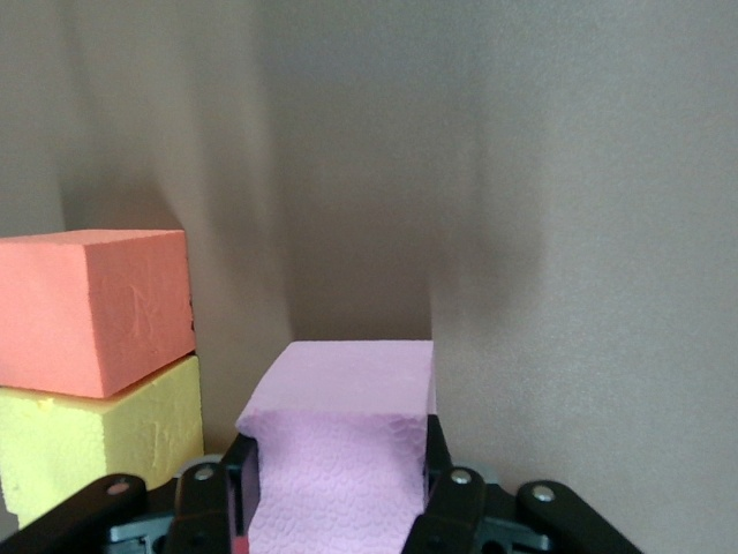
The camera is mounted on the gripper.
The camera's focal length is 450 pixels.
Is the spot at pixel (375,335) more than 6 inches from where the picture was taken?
yes
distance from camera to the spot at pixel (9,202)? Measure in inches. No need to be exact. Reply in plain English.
Approximately 9 inches.
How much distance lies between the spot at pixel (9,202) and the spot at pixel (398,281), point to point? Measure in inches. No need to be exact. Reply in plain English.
roughly 9 inches
